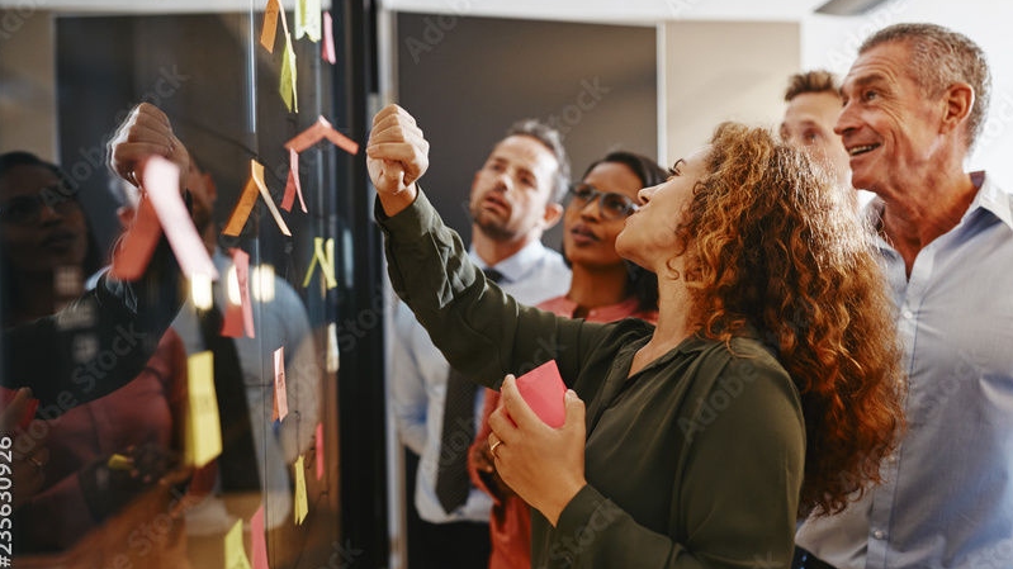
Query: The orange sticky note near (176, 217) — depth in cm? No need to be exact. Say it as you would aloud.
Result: Fifty-nine centimetres
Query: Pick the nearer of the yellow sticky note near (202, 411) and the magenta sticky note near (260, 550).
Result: The yellow sticky note
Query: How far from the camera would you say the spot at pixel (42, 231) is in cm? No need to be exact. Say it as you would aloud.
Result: Forty-three centimetres
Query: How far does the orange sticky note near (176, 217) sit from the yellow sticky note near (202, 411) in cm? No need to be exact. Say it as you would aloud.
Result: Thirteen centimetres
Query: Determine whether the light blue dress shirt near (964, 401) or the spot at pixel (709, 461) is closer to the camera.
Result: The spot at pixel (709, 461)
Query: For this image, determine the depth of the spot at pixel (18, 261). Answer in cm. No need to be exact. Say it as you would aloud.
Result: Forty-two centimetres
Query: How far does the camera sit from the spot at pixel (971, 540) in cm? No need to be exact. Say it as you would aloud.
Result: One hundred twenty-four centimetres
